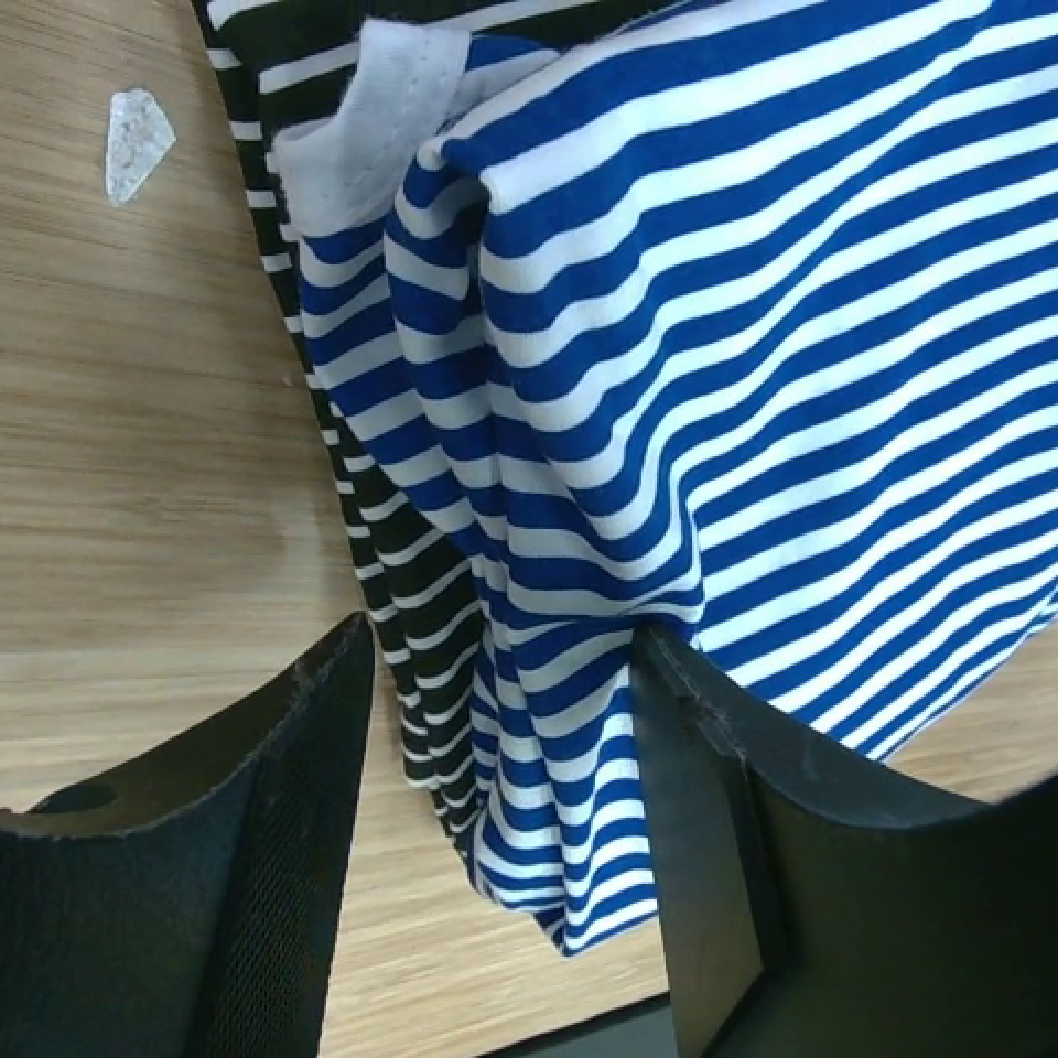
I want to know how far the small white scrap is from the camera. Tell me briefly.
Answer: The small white scrap lies at roughly 12.6 cm from the camera.
Let me know the length of the small white scrap. Tell me briefly.
Answer: From one end to the other, the small white scrap is roughly 1.3 cm.
